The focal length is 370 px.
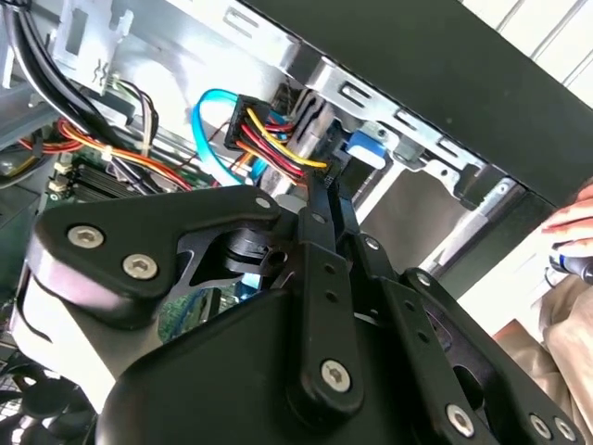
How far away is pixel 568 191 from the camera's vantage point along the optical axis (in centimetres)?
15.1

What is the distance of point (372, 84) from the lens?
129mm

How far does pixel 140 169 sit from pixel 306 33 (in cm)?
17.1

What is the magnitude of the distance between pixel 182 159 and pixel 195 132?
172mm

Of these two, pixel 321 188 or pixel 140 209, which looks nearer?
pixel 140 209

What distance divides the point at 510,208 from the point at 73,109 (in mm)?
229

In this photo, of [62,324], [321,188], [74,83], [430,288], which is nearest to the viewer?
[62,324]

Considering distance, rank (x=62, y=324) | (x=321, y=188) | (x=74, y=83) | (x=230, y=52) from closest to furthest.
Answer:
1. (x=62, y=324)
2. (x=321, y=188)
3. (x=74, y=83)
4. (x=230, y=52)

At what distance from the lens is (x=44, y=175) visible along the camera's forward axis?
1.071 ft

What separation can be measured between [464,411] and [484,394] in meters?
0.027

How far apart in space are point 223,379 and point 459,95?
0.122m

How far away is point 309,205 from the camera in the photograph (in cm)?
13.4

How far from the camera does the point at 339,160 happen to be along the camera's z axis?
0.167 meters

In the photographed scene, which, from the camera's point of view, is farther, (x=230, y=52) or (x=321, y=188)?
(x=230, y=52)

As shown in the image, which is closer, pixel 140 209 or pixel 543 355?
pixel 140 209

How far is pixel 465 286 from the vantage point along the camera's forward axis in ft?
0.589

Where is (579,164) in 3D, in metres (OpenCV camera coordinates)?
(0.114, -0.022, 0.145)

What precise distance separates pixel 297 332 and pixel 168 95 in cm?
27.6

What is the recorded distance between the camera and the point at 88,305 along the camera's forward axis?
0.223 feet

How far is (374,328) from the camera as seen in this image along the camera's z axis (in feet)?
0.301

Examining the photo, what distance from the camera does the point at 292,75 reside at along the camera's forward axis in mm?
132

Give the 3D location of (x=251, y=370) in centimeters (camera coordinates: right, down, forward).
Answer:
(-0.8, 2.7, 6.6)

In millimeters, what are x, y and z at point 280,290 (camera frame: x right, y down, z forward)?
(-4, 17, 89)
